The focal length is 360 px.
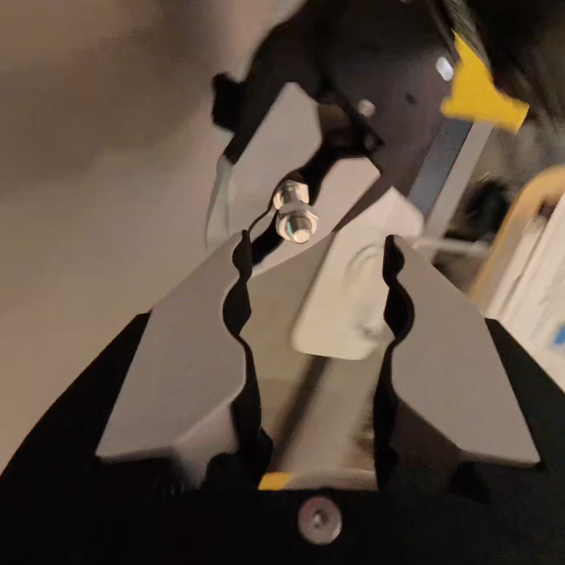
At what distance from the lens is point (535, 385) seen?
7.0cm

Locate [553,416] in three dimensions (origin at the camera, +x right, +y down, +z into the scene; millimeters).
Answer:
(51, 25, 64)

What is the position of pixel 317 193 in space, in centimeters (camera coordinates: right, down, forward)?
(1.8, -4.4, 17.1)

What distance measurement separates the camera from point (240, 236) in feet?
0.423

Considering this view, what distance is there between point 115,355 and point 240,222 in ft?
0.313

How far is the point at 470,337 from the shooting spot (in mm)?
82

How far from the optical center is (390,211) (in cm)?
44.5

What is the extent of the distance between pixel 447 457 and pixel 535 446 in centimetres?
1.6

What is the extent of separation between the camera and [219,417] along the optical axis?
0.069m

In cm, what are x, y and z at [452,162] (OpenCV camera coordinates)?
(25.4, -18.0, 50.6)

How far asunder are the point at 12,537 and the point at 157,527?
0.022 meters

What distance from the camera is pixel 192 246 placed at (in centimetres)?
30.4

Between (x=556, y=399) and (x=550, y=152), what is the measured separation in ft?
11.535

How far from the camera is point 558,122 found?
0.096 m

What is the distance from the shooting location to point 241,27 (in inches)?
10.44

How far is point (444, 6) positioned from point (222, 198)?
122 millimetres

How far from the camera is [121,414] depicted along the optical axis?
0.072 m

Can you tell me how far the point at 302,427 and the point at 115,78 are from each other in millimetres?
425
